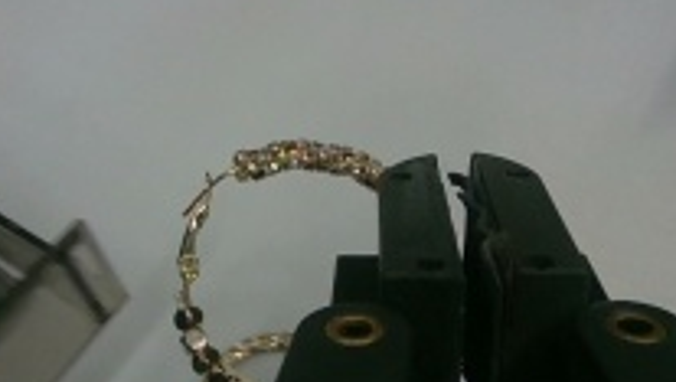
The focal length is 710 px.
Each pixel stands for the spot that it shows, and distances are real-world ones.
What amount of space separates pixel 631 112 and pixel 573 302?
0.203 m

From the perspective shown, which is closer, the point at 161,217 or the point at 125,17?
the point at 161,217

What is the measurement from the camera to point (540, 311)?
0.075 metres

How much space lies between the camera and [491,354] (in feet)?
0.256

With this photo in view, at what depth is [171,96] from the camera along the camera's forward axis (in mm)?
272

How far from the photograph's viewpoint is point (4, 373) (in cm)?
12.6

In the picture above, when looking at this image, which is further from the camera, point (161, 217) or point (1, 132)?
point (1, 132)

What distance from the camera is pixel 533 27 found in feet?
0.927

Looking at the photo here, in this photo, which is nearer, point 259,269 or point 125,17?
point 259,269

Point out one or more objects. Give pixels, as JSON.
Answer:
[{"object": "gold beaded hoop earring", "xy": [240, 243]}]

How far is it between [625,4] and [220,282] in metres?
0.199

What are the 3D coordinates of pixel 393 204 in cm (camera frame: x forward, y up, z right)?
(8.9, -0.2, 0.7)

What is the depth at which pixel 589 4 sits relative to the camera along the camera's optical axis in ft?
0.948

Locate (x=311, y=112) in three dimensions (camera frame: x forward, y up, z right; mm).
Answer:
(264, 29, -9)

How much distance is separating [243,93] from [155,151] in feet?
0.131

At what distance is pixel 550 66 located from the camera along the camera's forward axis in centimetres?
27.0

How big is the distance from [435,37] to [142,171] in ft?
0.407

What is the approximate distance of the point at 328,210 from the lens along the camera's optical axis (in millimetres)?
239
